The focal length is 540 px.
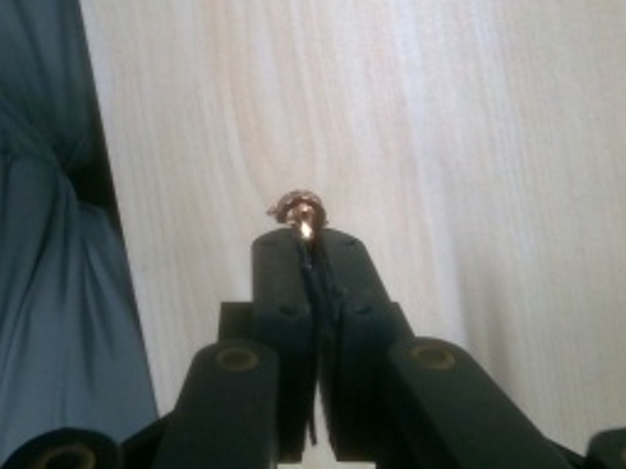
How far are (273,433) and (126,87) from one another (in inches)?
6.44

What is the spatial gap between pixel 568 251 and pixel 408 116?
7.5 centimetres

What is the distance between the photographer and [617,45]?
0.200m

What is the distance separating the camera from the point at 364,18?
19.3 centimetres

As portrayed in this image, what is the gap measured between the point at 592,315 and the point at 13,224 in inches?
9.75

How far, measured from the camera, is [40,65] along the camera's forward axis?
0.829 ft

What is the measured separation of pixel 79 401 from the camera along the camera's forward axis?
0.230 metres

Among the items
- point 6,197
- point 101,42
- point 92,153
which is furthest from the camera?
point 92,153

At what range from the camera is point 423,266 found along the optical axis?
0.199 meters

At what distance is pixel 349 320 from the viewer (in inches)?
3.09

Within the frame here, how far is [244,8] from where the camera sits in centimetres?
19.0

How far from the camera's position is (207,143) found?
7.56 inches

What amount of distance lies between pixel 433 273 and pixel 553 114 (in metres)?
0.071

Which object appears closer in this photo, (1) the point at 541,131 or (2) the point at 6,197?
(1) the point at 541,131

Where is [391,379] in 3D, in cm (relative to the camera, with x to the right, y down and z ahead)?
(1.0, 1.9, 7.1)

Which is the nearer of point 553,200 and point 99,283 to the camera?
point 553,200

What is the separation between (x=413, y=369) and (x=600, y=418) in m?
0.171

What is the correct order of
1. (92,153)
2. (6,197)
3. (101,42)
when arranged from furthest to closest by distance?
(92,153)
(6,197)
(101,42)

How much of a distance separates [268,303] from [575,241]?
0.158 m

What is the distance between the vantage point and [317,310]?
8.7cm

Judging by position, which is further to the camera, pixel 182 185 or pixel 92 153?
pixel 92 153

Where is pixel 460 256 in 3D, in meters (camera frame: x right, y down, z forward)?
(0.052, 0.008, 0.200)

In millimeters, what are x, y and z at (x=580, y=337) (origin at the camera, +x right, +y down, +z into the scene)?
(96, 37, 205)
